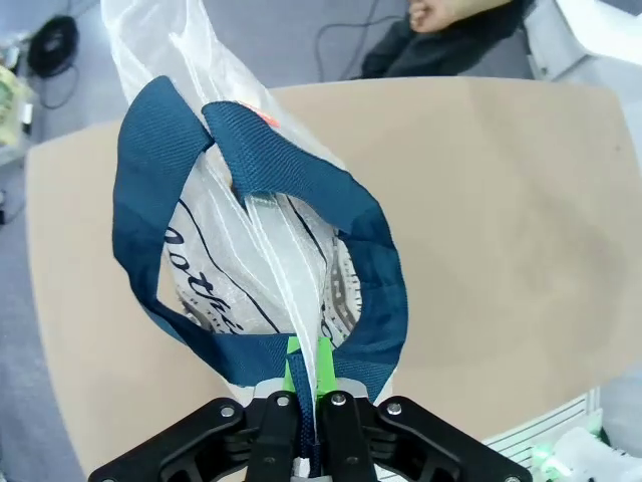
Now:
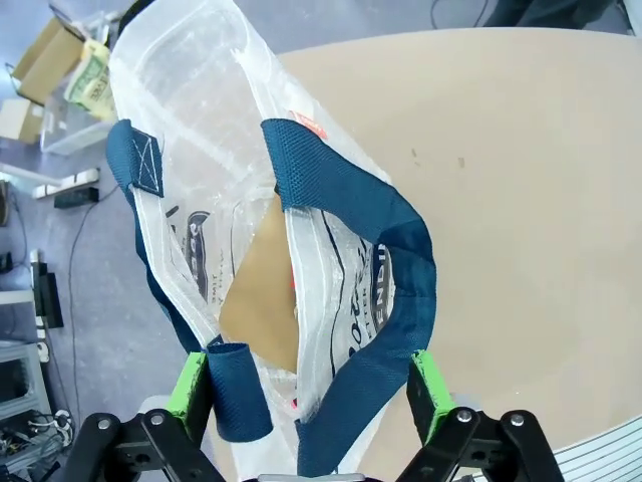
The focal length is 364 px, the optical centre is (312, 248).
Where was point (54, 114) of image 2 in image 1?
out of view
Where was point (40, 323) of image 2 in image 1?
out of view
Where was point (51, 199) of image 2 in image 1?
out of view
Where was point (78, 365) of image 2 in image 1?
out of view
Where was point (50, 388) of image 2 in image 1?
out of view
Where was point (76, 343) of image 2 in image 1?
out of view
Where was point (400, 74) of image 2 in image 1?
hidden
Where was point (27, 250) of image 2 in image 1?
out of view
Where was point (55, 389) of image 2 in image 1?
out of view
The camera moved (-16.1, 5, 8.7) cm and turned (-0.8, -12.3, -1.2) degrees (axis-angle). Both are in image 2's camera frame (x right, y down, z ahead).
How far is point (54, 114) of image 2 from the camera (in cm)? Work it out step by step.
Same point in image 1: out of view, so can't triangulate
Estimated depth ~ 135.3 cm
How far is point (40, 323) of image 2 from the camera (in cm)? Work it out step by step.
Same point in image 1: out of view, so can't triangulate
Estimated depth ~ 124.8 cm
